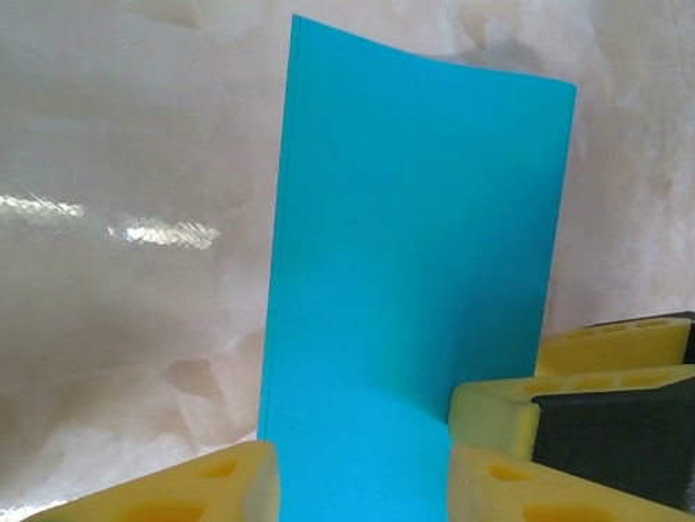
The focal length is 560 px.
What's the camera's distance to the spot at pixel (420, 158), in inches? 5.7in
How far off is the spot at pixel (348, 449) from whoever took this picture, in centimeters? 14.5cm
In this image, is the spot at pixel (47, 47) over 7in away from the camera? no
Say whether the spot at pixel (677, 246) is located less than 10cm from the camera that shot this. no
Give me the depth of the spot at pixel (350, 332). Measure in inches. 5.5in
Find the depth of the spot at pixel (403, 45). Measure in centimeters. 13.6cm
